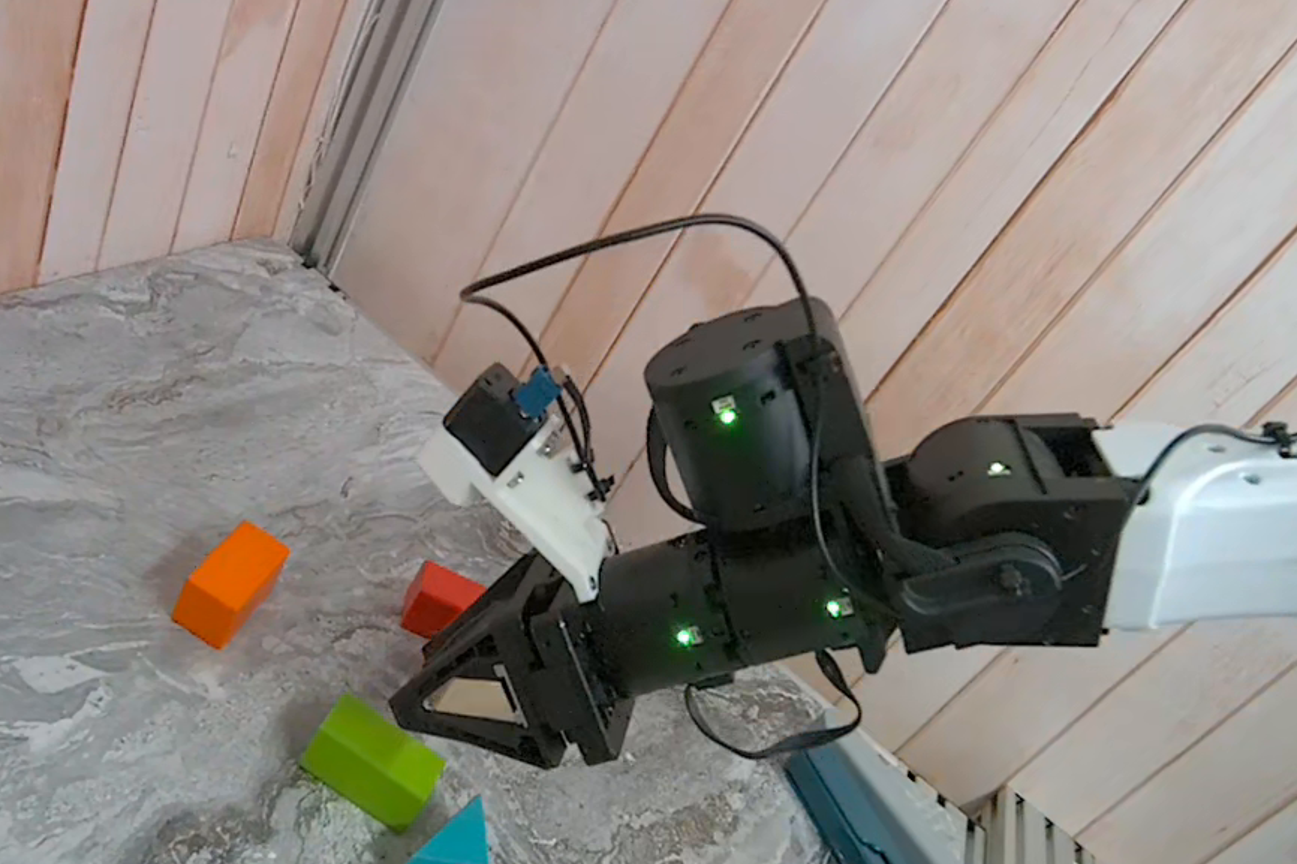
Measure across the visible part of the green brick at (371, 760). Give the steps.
Real size ≈ 6.0 cm
Opposite edges: (320, 726), (429, 800)
Size in pixels = sqrt((429 - 320)^2 + (800 - 726)^2) = 132 px
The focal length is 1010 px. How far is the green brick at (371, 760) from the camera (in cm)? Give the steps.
Depth = focal length * real size / size in pixels = 1010 * 6.0 / 132 = 45.9 cm
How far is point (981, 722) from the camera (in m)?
0.801
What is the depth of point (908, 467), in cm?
38.8
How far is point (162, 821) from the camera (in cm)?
42.8
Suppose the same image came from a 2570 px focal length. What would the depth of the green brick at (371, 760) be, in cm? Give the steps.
Depth = focal length * real size / size in pixels = 2570 * 6.0 / 132 = 116.8 cm
